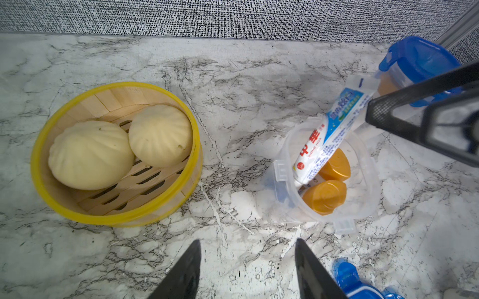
Which side would I find the closed blue-lidded tub at 419,67 on relative to my fingers, left or right?
Right.
In tool terms, how much left/right and up/down until the tool tip points at the toothpaste tube at 326,137? Report lengths in inches.
Right by 2.4 inches / up by 1.6 inches.
L/R offset to the yellow steamer at 129,216 from the tips? Report lengths in inches.
Left by 4.3 inches.
Teleop question: on the wrist feed, do I drive up or down to aim at the closed blue-lidded tub at 419,67?
Up.
